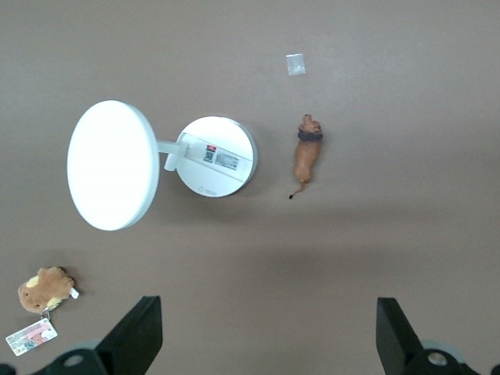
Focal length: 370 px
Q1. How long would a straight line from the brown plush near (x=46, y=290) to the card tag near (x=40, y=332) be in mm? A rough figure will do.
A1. ~100 mm

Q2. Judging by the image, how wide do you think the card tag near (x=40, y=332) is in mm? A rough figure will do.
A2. ~39 mm

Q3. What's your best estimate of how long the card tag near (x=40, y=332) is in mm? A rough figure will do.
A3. ~80 mm

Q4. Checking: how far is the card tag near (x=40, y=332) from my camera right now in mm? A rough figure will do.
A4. ~610 mm

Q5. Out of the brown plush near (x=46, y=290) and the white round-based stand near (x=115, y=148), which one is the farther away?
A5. the brown plush

